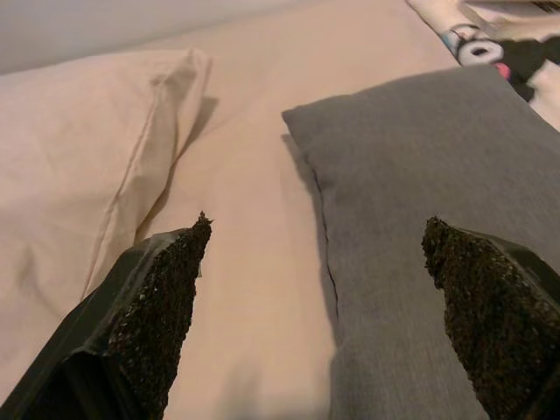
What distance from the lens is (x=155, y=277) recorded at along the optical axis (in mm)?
73

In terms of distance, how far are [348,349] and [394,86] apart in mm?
309

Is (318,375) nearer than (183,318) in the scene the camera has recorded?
No

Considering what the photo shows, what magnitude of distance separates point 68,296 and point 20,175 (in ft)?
0.45

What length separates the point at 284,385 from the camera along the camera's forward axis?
0.33 m

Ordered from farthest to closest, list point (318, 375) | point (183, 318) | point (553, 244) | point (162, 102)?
point (162, 102)
point (318, 375)
point (553, 244)
point (183, 318)

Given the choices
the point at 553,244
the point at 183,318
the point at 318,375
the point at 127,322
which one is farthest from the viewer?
the point at 318,375

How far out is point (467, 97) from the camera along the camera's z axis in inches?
14.64

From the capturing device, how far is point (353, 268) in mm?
309

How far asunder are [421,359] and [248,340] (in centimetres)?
18.1

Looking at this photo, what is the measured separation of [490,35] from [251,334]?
23.08 inches

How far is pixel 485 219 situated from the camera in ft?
0.89

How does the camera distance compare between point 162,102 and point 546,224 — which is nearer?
point 546,224

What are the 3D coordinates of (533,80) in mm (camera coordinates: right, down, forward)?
(340, -168, 470)

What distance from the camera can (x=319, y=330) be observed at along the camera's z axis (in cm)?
36.0

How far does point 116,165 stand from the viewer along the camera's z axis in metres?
0.41

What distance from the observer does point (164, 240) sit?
0.09 metres

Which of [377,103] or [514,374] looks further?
[377,103]

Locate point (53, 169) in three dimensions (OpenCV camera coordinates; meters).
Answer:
(-0.241, -0.038, 0.373)

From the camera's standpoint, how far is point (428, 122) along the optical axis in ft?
1.16

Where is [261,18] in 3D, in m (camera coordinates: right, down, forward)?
(-0.046, -0.456, 0.860)

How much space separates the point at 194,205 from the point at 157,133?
108mm

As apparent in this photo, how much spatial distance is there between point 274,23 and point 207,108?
342 millimetres
